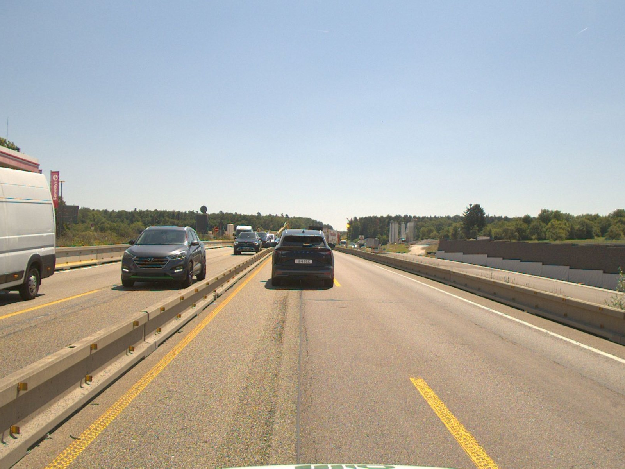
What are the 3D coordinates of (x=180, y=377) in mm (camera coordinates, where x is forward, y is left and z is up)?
(6656, 1392, -1434)

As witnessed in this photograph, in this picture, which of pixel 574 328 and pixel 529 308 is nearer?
pixel 574 328

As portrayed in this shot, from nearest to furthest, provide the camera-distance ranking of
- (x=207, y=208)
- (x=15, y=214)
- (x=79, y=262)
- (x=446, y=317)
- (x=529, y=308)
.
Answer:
(x=446, y=317), (x=15, y=214), (x=529, y=308), (x=79, y=262), (x=207, y=208)

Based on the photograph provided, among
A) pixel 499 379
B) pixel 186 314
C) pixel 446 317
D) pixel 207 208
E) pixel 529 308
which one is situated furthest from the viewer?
pixel 207 208

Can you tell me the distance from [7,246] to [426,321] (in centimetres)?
834

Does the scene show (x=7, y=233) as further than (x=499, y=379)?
Yes

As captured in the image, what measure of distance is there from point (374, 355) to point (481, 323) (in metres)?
4.08

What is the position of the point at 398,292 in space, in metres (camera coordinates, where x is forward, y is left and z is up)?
(16.76, -2.28, -1.46)

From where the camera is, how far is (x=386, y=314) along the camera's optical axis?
486 inches

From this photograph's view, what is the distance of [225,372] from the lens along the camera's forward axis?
6911 millimetres

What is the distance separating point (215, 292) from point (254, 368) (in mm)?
7569

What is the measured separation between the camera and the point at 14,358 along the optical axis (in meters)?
7.50

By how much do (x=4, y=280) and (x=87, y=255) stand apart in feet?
49.0

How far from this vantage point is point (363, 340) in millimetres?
9187

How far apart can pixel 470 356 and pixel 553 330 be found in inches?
149

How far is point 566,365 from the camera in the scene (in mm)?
7663

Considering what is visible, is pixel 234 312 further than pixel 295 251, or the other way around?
pixel 295 251

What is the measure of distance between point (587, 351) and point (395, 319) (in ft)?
11.6

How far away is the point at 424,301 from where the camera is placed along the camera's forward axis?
15.0 m

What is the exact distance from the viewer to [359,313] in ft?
40.4

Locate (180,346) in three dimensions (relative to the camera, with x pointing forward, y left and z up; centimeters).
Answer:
(842, 176, -143)

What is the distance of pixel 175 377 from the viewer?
6.66m

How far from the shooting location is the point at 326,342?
8.93m
